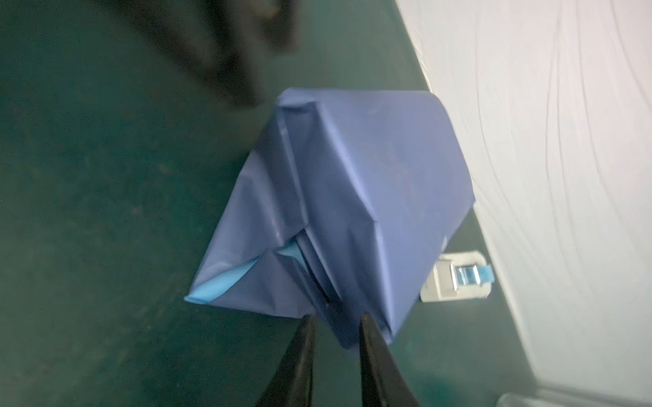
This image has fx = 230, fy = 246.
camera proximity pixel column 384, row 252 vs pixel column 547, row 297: pixel column 384, row 252
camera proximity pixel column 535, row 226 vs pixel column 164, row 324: pixel column 164, row 324
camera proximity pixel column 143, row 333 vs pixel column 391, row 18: pixel column 143, row 333
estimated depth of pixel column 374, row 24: 392 mm
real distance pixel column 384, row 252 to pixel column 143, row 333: 125 mm
